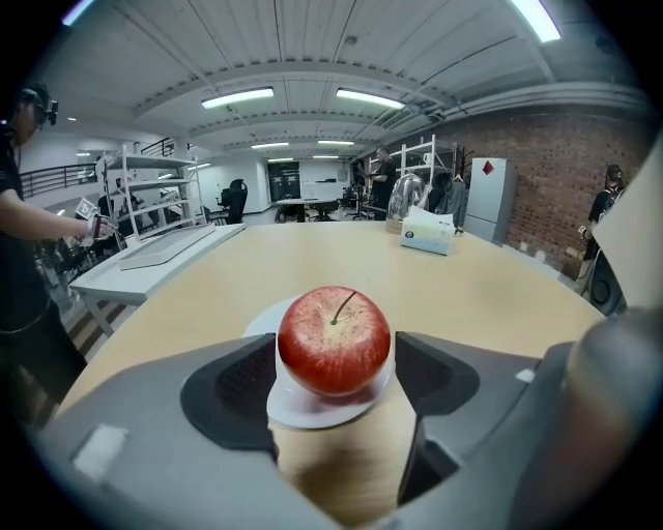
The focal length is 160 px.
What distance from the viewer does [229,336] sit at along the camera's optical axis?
0.499ft

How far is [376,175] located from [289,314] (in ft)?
8.416

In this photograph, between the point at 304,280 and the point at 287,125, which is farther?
the point at 287,125

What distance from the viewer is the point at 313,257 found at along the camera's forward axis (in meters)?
0.355

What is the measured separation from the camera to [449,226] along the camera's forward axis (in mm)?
337

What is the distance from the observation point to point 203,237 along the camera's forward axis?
0.503m

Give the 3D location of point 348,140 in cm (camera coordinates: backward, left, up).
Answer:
(-458.6, -48.9, 414.6)

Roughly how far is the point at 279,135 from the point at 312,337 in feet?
18.830

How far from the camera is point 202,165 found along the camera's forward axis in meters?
4.238

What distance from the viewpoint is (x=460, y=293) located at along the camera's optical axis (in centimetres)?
22.0

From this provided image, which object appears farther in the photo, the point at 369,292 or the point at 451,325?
the point at 369,292

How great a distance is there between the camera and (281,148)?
14.976 ft

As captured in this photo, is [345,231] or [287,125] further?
[287,125]

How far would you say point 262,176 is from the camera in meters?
4.967

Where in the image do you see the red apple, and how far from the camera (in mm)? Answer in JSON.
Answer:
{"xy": [334, 340], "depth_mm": 77}

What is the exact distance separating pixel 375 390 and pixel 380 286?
0.548ft

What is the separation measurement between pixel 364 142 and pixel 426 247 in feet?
19.401

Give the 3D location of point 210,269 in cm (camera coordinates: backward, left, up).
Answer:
(-29.7, 27.5, -2.0)

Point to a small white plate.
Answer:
(312, 413)
